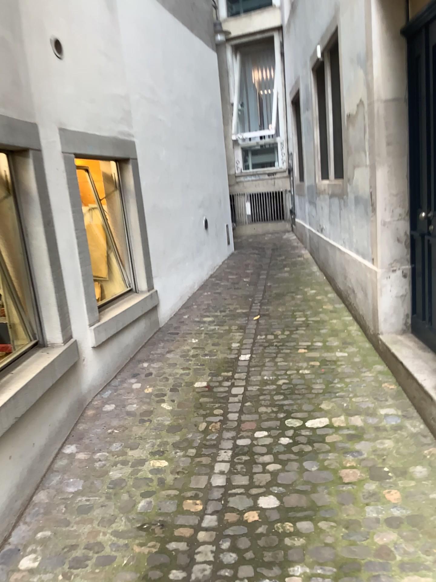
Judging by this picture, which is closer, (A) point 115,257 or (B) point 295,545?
(B) point 295,545

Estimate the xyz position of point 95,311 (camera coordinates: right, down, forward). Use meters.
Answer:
(-0.87, 0.19, 3.46)

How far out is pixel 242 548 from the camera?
199 cm

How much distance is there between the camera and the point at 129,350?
3.89 meters

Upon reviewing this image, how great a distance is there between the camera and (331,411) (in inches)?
113

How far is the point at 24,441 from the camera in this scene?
2.35m

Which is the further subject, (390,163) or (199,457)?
(390,163)

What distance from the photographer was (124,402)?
126 inches

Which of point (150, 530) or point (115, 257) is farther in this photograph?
point (115, 257)

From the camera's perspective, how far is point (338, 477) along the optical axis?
2.31 m

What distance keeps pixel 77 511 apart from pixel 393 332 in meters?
2.34

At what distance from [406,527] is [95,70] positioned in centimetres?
343

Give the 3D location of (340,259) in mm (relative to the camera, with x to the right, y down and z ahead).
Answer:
(1175, -241, 4578)

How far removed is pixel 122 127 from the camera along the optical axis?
394 cm

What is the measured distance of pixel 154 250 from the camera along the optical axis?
4539mm

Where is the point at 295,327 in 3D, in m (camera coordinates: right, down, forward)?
(0.69, 0.37, 4.22)

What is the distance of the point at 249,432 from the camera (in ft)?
9.10

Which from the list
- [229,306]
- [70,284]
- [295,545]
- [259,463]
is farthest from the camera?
[229,306]

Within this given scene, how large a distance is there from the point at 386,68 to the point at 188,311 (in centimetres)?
276

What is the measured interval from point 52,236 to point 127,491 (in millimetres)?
1491

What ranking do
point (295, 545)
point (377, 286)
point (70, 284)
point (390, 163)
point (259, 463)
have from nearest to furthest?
point (295, 545)
point (259, 463)
point (70, 284)
point (390, 163)
point (377, 286)

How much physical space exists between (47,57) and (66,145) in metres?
0.52

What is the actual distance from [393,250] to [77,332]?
2.21 m
